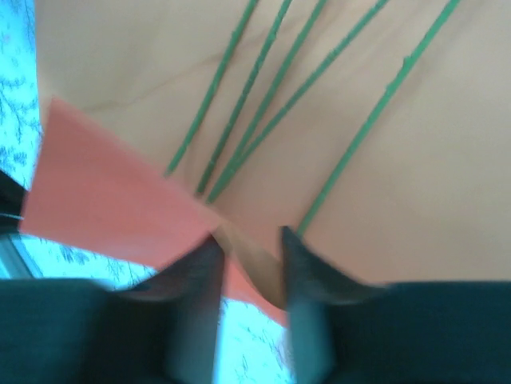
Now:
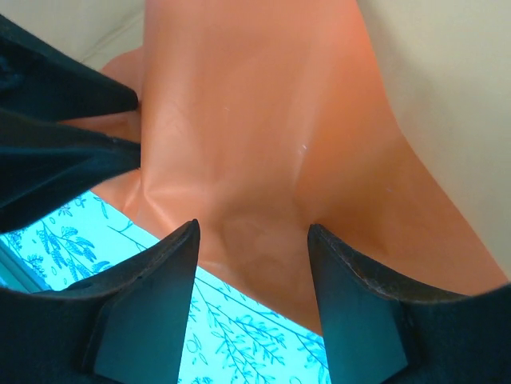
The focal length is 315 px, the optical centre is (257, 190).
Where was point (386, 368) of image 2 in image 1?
on the gripper
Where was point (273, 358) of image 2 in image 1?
hidden
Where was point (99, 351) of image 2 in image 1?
on the gripper
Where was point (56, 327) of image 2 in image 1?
on the gripper
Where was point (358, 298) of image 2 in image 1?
on the gripper
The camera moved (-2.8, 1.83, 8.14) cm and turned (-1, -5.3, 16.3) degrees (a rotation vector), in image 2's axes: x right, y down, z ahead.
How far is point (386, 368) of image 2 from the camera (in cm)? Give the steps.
Same point in image 1: it moves with the camera, so can't triangulate
Depth ≈ 6.6 cm
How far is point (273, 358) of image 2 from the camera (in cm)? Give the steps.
Same point in image 1: hidden, so can't triangulate
Depth ≈ 16.3 cm
